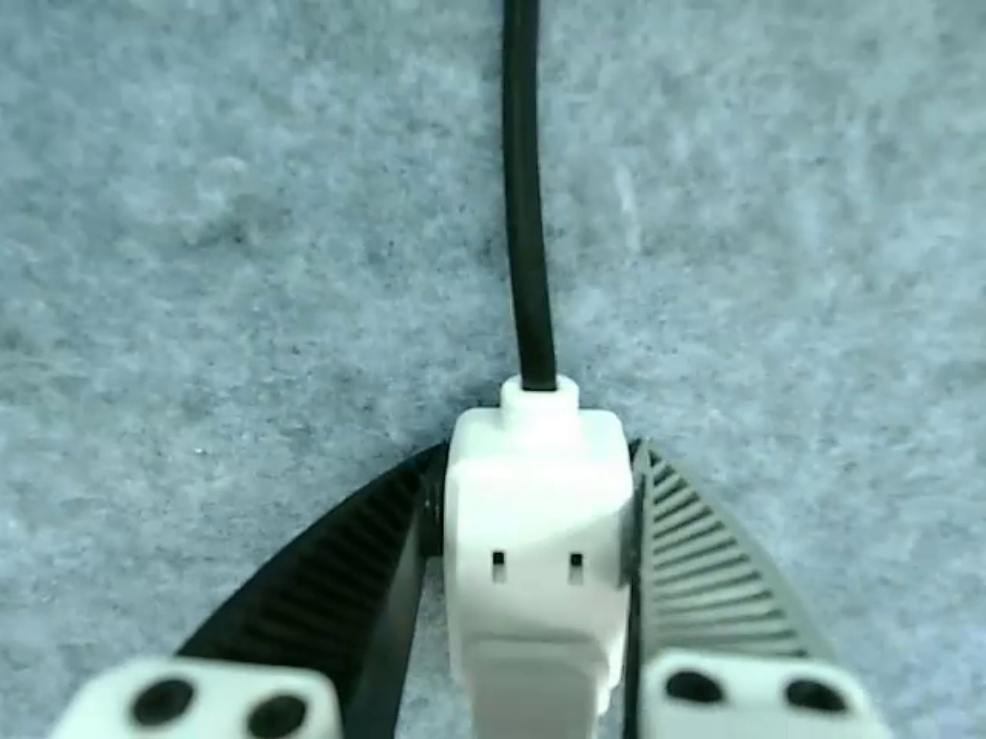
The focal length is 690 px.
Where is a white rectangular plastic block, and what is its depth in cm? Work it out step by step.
Location: (539, 481)
Opposite edges: (445, 538), (622, 545)
Size in the image = sqrt((622 - 445)**2 + (545 - 538)**2) = 177 px
Physical size ~ 2.8 cm
Distance from the camera = focal length * physical size / size in the image = 690 * 2.8 / 177 = 10.9 cm
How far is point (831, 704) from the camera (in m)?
0.073
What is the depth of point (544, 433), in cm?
10.8
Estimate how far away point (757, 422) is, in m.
0.129
